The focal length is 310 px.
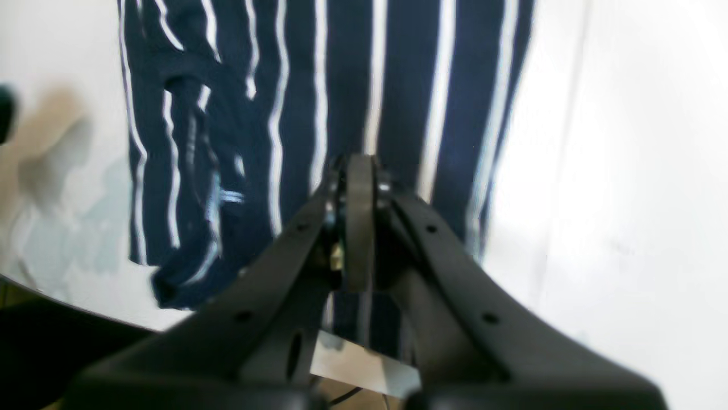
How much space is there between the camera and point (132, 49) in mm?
228

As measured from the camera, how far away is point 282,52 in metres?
0.201

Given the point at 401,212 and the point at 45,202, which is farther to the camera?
the point at 45,202

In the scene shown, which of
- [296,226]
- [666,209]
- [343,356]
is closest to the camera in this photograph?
[296,226]

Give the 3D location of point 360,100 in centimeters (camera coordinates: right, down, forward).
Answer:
(-0.3, -6.4, 19.2)

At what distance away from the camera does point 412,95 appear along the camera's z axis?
7.19 inches

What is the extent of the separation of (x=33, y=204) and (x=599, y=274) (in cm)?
47.4

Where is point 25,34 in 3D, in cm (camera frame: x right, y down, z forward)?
(-31.4, -15.8, 28.0)

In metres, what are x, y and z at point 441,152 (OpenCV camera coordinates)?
(0.044, -0.031, 0.182)

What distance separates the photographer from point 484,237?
0.594 ft

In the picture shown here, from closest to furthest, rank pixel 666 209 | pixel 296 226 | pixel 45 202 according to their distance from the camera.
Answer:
1. pixel 296 226
2. pixel 666 209
3. pixel 45 202

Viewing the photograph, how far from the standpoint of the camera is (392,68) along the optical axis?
0.604 feet

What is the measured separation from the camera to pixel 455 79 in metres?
0.175

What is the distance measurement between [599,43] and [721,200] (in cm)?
9.6

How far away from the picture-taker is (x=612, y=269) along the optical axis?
0.164m

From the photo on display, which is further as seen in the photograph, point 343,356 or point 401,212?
point 343,356

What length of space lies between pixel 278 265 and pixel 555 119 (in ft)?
0.534

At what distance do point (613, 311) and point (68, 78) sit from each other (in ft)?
1.452

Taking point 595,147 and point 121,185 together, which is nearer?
point 595,147

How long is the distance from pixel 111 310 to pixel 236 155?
20.9 centimetres

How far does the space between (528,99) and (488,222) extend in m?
0.070

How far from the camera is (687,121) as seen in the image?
148 millimetres

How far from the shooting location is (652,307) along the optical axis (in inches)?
6.34
